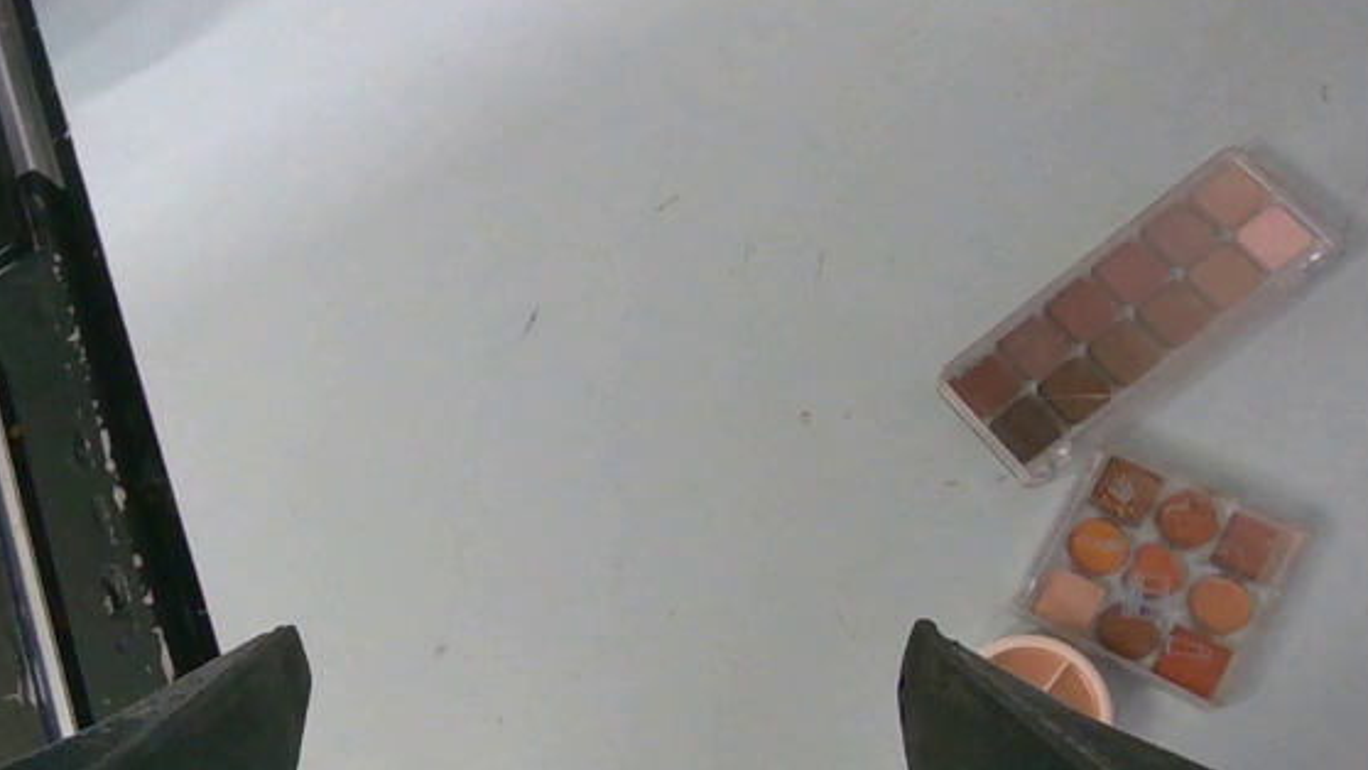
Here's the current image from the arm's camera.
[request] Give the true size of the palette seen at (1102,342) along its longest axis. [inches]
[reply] Maybe 5.3 in.
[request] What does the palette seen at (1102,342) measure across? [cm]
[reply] Approximately 5.2 cm.
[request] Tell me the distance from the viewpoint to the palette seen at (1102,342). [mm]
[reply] I'd say 365 mm.
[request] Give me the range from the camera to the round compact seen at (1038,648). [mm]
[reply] Somewhere near 339 mm.
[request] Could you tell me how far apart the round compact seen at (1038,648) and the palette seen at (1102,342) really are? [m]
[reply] Close to 0.112 m.
